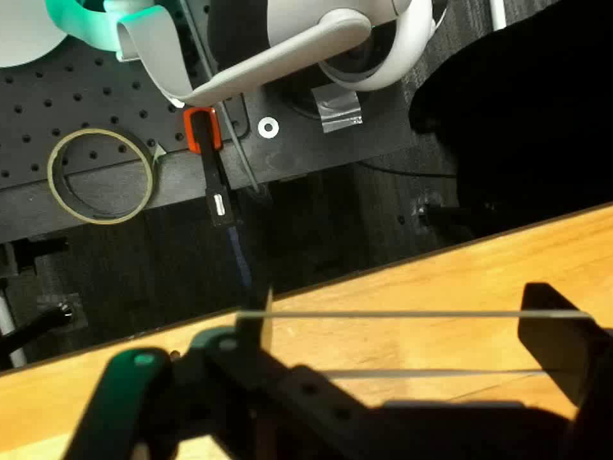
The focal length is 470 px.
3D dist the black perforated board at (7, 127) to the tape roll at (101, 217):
0.105 m
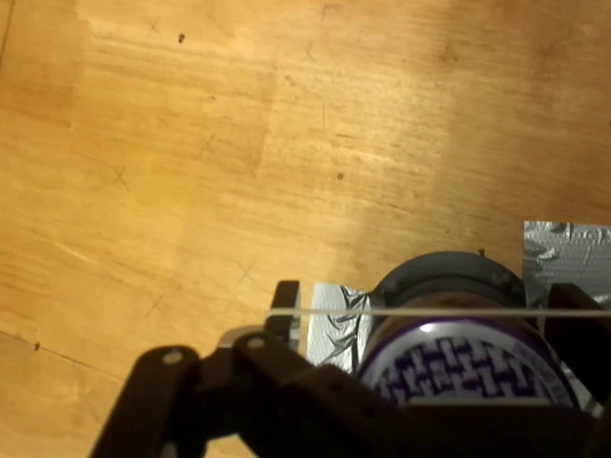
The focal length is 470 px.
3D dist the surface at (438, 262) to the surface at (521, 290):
0.045 m
